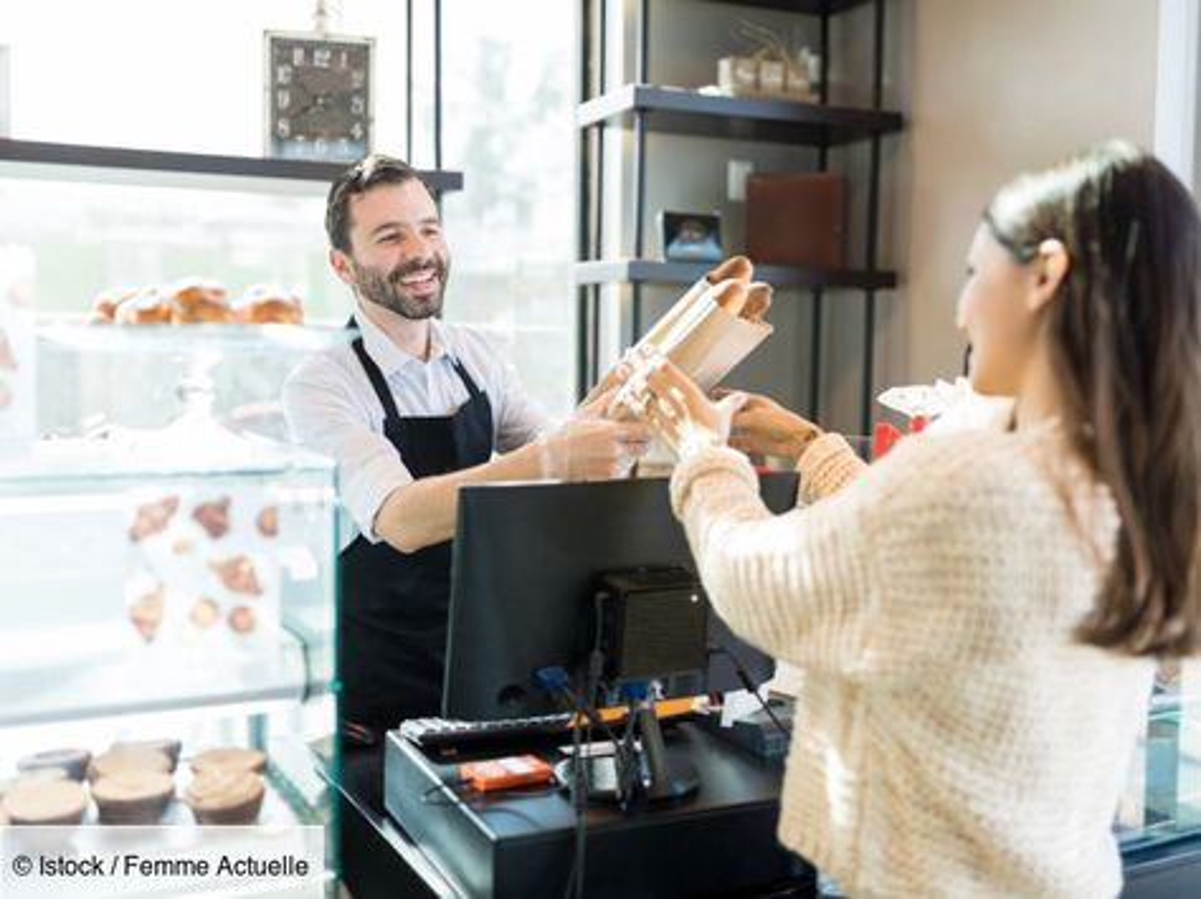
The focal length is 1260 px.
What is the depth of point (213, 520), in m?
1.11
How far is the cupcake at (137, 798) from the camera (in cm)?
106.5
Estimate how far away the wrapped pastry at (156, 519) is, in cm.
108.5
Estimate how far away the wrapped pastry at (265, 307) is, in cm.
187.5
